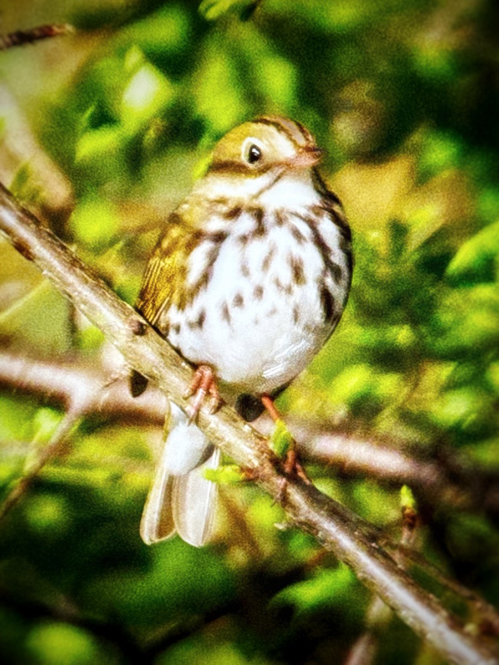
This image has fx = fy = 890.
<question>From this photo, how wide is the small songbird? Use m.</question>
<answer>about 0.056 m</answer>
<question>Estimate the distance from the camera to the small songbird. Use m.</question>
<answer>about 0.256 m</answer>
